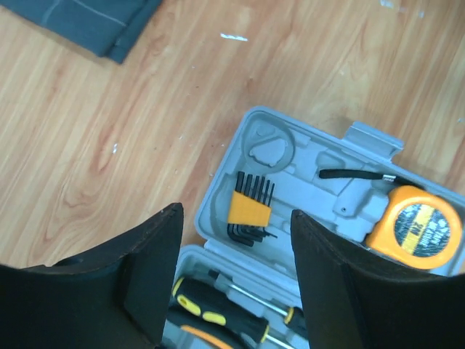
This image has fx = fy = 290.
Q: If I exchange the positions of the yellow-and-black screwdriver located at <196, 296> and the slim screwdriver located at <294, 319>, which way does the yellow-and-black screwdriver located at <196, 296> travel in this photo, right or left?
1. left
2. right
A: 2. right
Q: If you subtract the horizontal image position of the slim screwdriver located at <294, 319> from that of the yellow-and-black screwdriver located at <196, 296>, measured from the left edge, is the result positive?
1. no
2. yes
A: 1. no
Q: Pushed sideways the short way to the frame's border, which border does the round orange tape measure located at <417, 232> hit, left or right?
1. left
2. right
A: 2. right
